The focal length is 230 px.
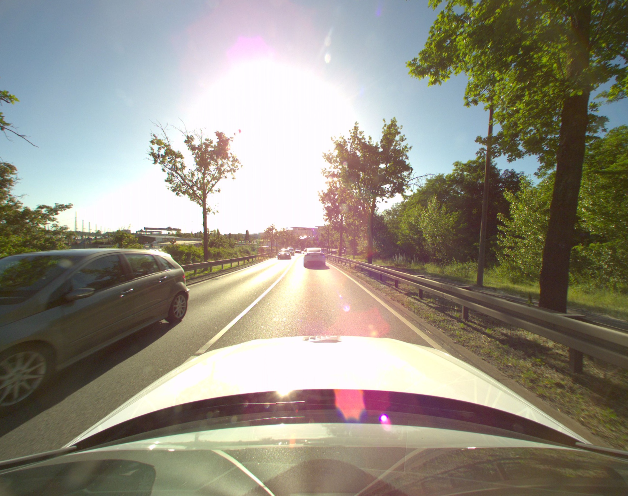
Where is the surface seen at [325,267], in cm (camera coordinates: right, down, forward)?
(54, 165, 1874)

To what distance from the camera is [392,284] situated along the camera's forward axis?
914cm

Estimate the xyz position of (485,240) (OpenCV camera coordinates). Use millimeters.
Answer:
(6778, -259, 9504)

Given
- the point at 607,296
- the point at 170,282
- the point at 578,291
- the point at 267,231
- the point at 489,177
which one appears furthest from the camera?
the point at 267,231

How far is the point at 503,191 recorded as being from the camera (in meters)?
24.5

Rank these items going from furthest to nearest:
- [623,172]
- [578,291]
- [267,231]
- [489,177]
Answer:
[267,231] > [623,172] > [489,177] > [578,291]

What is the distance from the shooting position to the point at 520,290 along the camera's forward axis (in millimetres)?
8293

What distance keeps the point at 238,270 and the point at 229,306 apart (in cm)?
1120

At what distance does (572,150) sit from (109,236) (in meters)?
27.3

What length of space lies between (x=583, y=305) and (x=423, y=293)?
3683 millimetres

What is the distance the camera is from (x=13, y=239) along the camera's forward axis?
10225mm

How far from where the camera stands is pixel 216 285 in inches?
396

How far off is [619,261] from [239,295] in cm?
1250

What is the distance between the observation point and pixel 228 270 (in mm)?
15799

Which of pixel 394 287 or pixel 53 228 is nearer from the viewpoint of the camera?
pixel 394 287

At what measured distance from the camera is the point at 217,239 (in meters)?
33.3

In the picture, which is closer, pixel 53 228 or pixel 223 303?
pixel 223 303

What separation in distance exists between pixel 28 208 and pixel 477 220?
107 feet

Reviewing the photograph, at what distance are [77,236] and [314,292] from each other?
1241cm

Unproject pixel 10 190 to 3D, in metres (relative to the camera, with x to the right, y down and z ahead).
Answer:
(-13.47, -2.41, 10.28)

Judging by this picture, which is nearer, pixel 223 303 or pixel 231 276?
pixel 223 303

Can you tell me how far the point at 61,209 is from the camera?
446 inches

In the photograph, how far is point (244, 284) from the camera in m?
10.2
